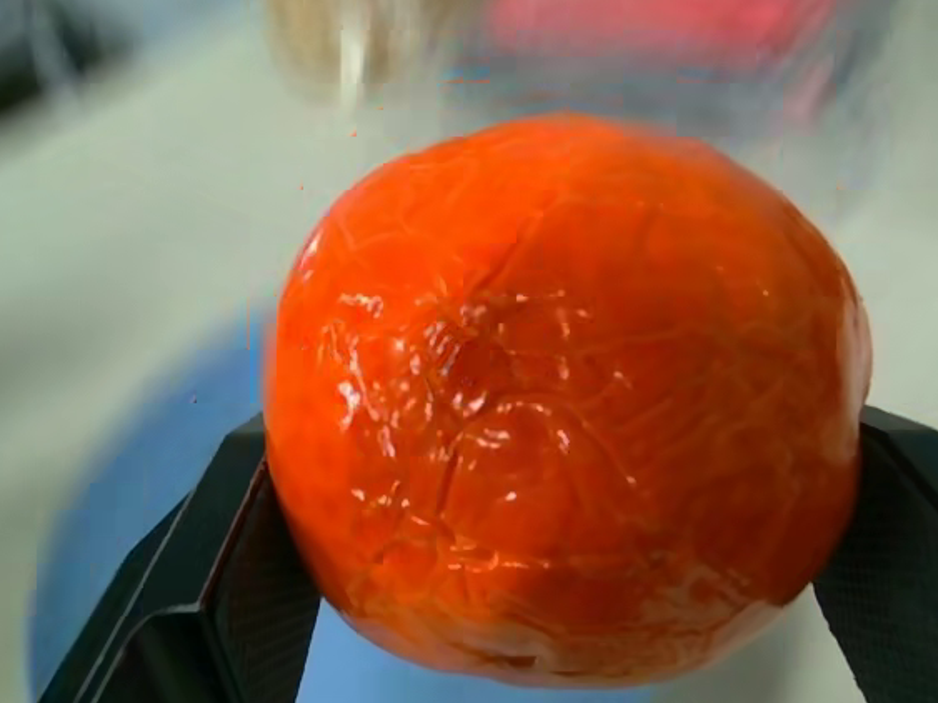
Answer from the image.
1. Check whether the fruit measures more than 2.7 cm from side to side. Yes or no?
yes
2. Depth reading at the fruit? A rough figure will do.
approx. 6 cm
